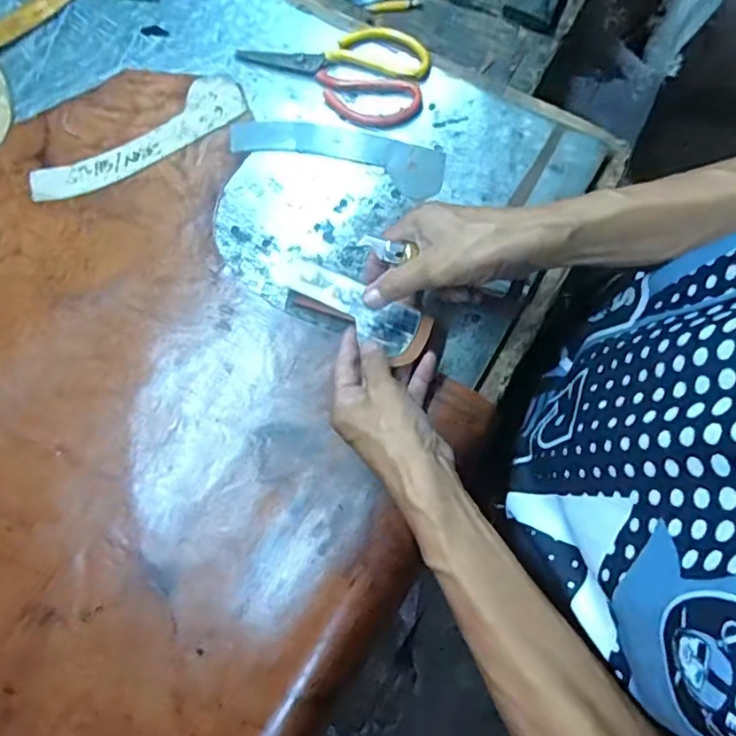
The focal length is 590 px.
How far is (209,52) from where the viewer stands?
572 mm

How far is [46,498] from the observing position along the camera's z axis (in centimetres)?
46.4

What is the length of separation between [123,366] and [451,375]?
0.272 metres

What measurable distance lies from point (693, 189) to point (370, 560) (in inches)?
13.42

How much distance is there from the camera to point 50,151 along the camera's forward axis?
541 millimetres

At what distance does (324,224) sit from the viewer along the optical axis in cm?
52.7

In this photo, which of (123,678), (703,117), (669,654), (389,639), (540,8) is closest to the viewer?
(669,654)

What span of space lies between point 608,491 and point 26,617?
429 millimetres

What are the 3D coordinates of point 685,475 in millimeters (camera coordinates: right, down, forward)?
(154, 52, 284)

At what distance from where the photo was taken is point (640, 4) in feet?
3.106

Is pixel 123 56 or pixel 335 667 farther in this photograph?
pixel 123 56

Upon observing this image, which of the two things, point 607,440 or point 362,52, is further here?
point 362,52

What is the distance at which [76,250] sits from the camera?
1.683 feet

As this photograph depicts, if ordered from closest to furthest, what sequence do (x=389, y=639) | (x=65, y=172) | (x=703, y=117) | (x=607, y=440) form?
(x=607, y=440) → (x=65, y=172) → (x=389, y=639) → (x=703, y=117)

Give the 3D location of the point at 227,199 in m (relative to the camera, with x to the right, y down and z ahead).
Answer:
(-0.127, -0.152, 0.530)

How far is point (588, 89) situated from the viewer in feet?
3.380

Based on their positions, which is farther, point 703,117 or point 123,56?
point 703,117

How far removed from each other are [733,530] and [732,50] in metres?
1.805

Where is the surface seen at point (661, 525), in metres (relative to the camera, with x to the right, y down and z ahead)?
(0.147, 0.079, 0.294)

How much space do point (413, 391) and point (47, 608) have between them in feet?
1.063

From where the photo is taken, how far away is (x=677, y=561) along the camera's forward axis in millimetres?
272

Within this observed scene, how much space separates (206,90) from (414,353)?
12.98 inches

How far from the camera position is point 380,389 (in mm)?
409
